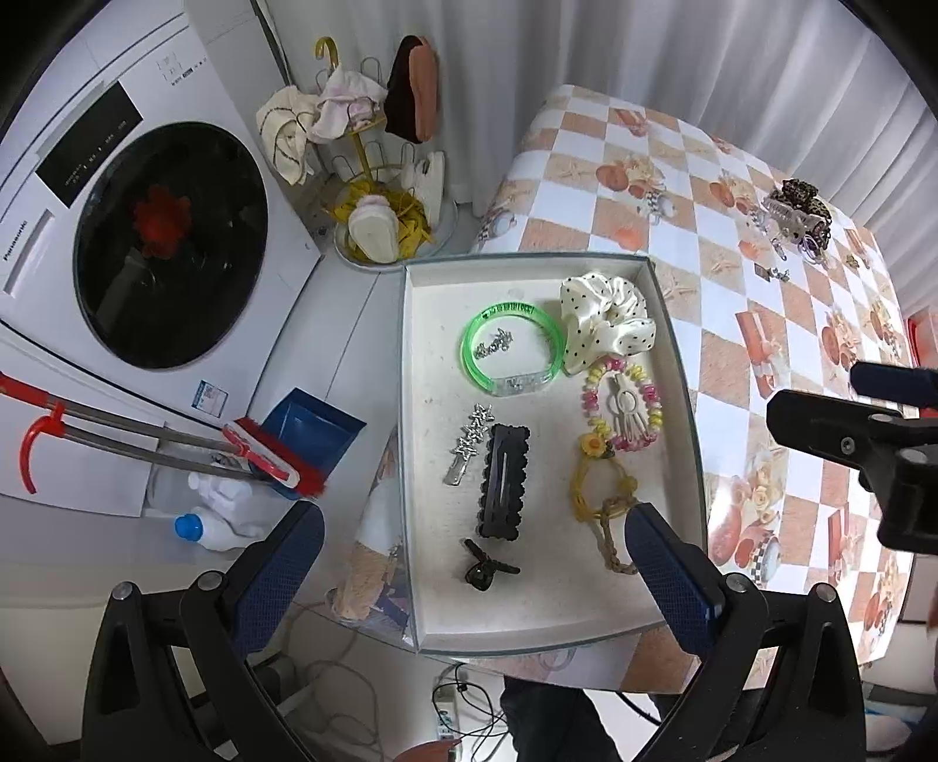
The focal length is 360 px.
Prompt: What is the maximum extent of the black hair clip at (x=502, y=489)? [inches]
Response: 3.1 inches

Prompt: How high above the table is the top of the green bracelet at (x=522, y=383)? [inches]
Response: 0.8 inches

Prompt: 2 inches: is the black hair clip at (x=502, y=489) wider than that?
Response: no

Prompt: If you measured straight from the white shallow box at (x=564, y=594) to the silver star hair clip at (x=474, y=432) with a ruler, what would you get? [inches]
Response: 5.4 inches

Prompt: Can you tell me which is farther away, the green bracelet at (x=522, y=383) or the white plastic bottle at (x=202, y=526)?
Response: the white plastic bottle

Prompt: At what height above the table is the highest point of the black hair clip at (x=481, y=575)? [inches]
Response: 0.8 inches

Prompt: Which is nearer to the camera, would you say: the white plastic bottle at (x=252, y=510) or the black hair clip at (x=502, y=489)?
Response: the black hair clip

